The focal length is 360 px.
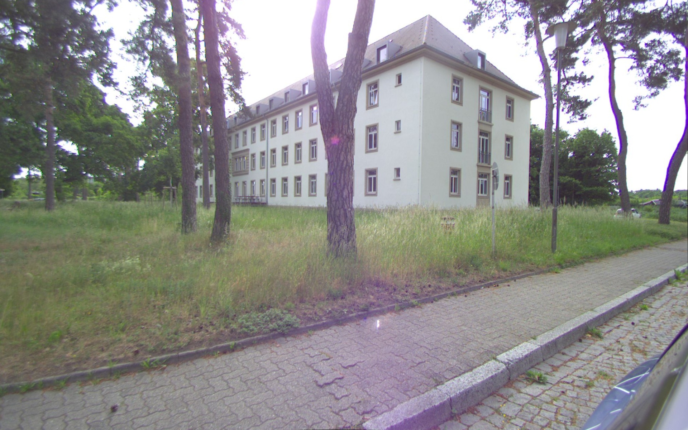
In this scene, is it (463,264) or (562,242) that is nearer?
(463,264)

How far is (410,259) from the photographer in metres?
6.26

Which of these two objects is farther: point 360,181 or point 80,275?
point 360,181

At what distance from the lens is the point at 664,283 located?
22.2ft

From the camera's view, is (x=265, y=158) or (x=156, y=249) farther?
(x=265, y=158)

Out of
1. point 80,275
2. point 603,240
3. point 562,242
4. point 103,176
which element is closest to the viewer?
point 80,275

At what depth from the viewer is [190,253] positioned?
7.78 meters

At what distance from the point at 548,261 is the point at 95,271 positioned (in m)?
8.56

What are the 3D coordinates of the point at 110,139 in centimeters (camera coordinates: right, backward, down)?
(-2492, -3866, -748)

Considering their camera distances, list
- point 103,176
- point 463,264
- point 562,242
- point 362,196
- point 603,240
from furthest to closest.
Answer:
point 103,176
point 362,196
point 603,240
point 562,242
point 463,264

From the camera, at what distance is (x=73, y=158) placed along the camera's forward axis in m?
40.1

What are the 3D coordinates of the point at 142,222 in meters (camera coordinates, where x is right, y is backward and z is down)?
(-8.70, -15.67, 0.50)

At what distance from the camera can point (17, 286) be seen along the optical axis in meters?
4.69

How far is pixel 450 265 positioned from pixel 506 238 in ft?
7.69

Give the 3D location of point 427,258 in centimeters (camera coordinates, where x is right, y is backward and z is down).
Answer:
(152, -616, 79)

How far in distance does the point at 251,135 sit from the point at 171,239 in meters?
41.2

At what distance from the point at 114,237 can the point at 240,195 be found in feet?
135

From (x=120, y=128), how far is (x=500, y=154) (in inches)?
1725

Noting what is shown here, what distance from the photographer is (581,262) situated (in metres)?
8.38

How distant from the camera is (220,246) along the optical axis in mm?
9135

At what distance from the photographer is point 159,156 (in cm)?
2063

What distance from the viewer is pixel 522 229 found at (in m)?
9.21

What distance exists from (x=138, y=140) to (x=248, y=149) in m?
14.7
